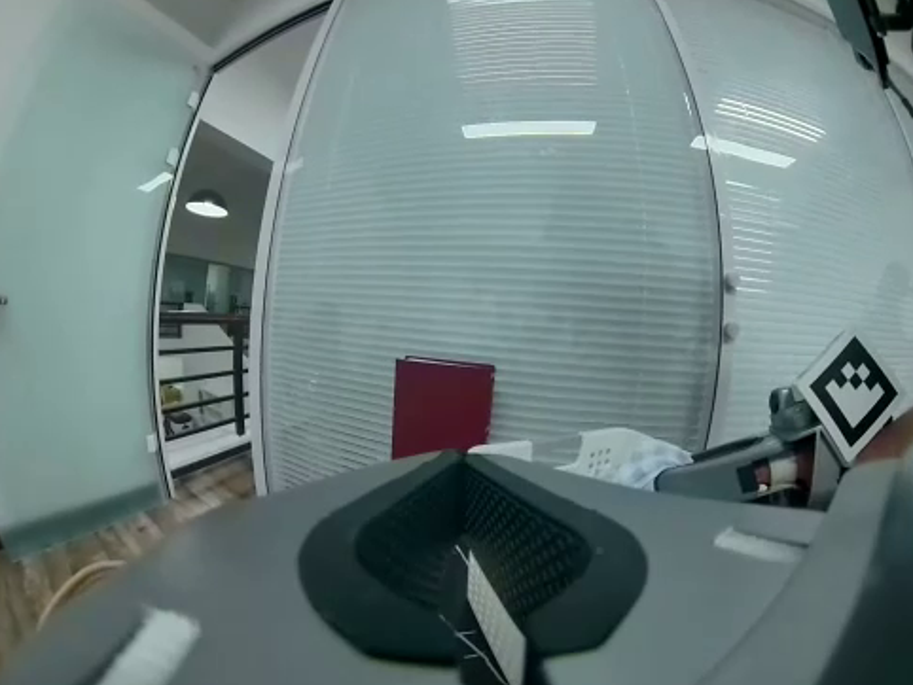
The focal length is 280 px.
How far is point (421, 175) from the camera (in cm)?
63.5
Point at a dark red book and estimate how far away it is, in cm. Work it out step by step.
Pixel: (442, 398)
Edges: (395, 407), (490, 412)
Apparent size = sqrt((490 - 395)**2 + (412 - 407)**2) = 95 px
Actual size ~ 17.1 cm
Distance from the camera = focal length * actual size / apparent size = 280 * 17.1 / 95 = 50.4 cm
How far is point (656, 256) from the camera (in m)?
0.514
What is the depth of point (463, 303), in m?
0.604
